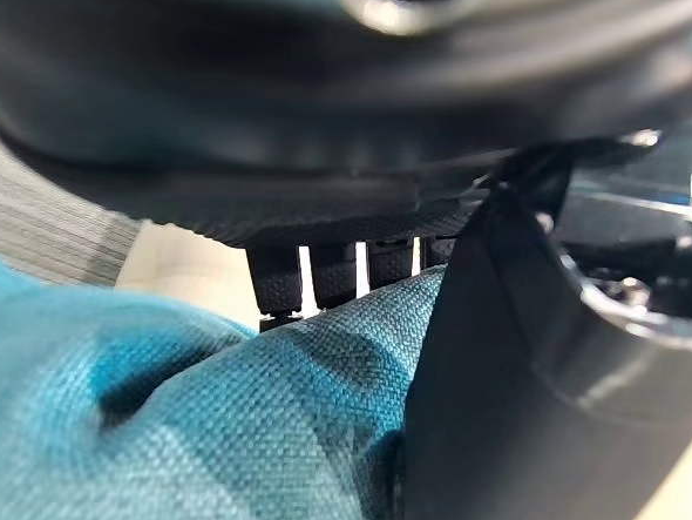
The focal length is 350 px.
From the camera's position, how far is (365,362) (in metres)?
0.083

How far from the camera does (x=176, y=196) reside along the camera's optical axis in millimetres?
68

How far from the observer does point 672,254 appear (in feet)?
0.196

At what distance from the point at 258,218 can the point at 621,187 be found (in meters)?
0.068

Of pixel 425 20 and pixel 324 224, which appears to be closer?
pixel 425 20

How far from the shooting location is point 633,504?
61 mm

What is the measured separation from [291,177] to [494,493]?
7.0 centimetres

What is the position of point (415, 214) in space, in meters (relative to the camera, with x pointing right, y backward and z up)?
(0.016, -0.079, 0.010)

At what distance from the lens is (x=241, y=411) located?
0.076 metres

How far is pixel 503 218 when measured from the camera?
62 millimetres

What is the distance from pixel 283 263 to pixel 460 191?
2.76 inches

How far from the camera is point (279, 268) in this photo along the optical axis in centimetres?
12.5

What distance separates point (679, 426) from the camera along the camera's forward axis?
0.177ft

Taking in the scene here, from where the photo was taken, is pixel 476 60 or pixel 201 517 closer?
pixel 476 60

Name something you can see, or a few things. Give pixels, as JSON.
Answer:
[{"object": "cloth", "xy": [201, 447]}]

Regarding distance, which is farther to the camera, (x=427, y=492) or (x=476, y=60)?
(x=427, y=492)

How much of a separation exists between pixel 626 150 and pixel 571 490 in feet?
0.198

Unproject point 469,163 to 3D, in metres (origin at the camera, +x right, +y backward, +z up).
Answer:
(0.022, -0.062, 0.017)
